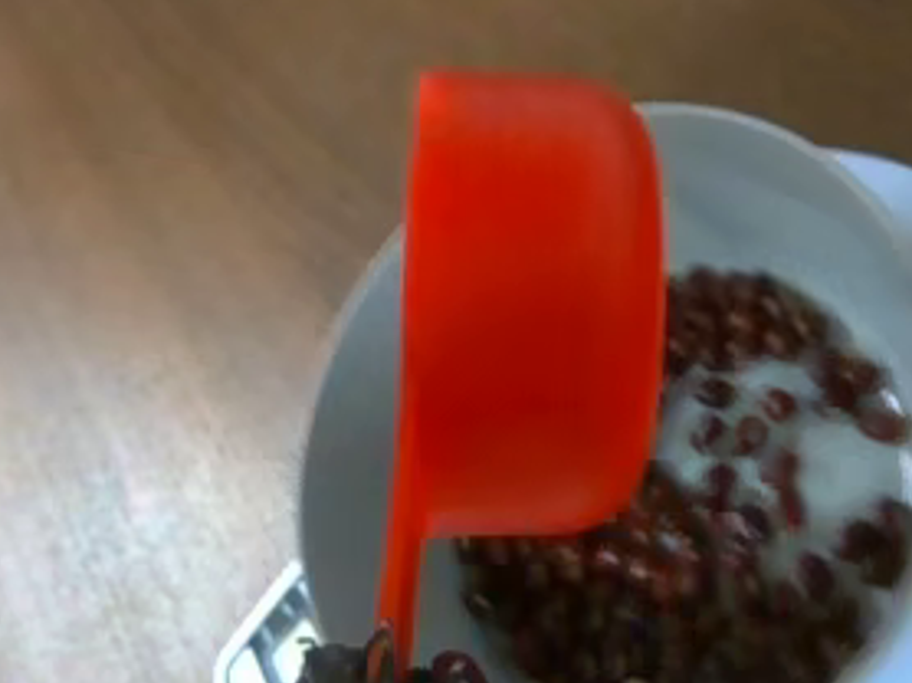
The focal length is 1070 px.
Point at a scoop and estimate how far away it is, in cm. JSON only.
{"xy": [533, 300], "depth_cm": 10.3}
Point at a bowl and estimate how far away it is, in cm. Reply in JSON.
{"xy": [766, 205], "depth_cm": 19.2}
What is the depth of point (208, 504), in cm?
35.5
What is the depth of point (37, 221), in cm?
49.9
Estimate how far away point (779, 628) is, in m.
0.185
